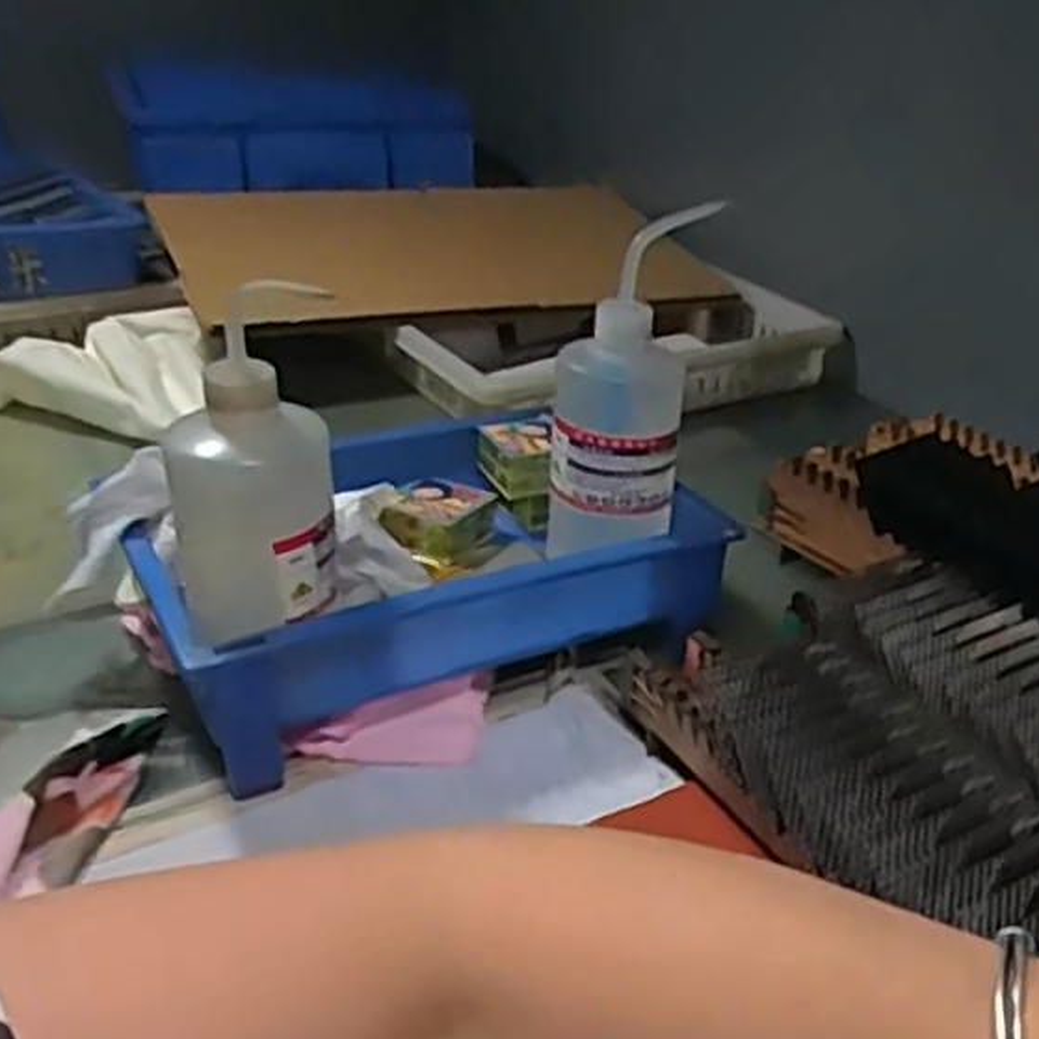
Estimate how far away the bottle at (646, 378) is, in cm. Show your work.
Edge pixels: (653, 220), (597, 548)
Real size ≈ 18.4 cm
Size in pixels = √((653 - 597)² + (548 - 220)²) = 333 px
Focal length ≈ 1180 px
Distance from the camera = focal length · real size / size in pixels = 1180 · 18.4 / 333 = 65.2 cm
